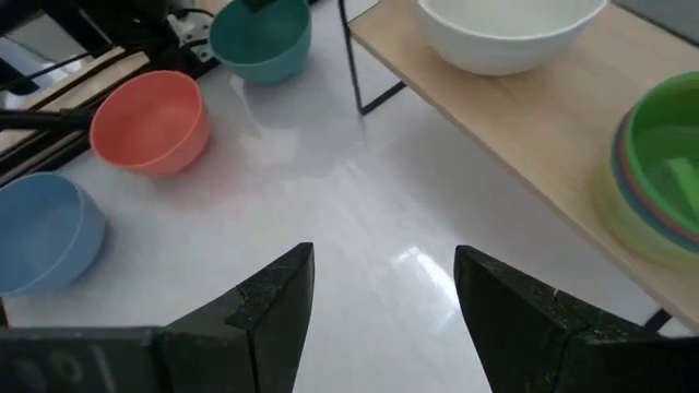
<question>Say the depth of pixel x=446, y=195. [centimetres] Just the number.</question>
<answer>44.7</answer>
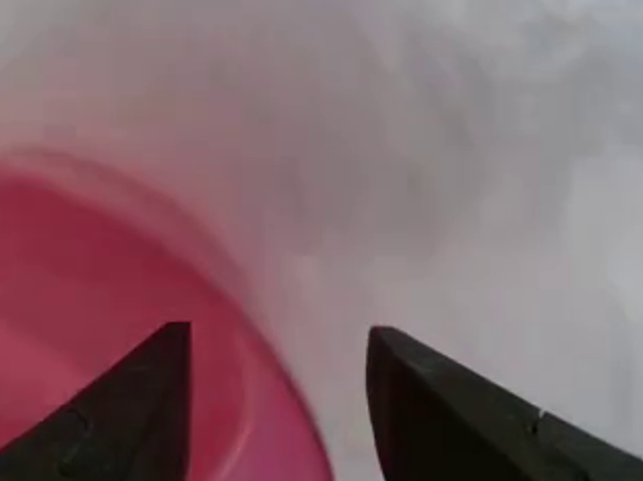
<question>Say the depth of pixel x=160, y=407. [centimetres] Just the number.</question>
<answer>7.5</answer>
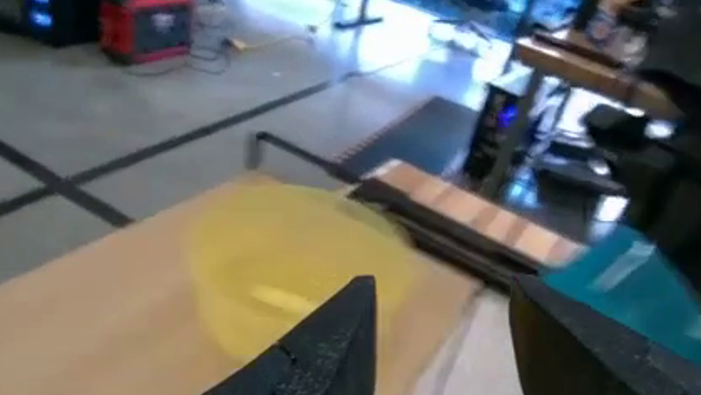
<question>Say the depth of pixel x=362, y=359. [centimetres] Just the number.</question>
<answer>8.4</answer>
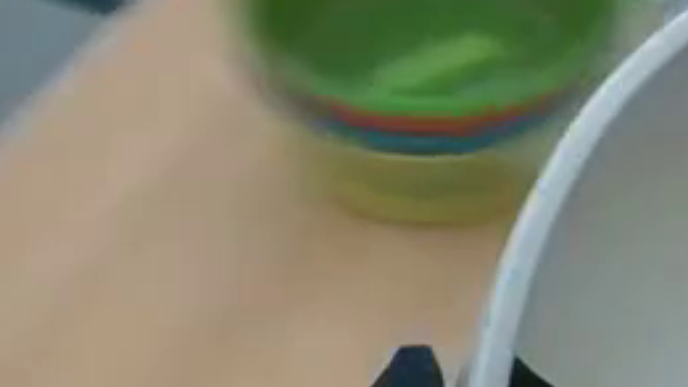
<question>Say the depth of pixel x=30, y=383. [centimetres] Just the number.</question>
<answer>25.5</answer>
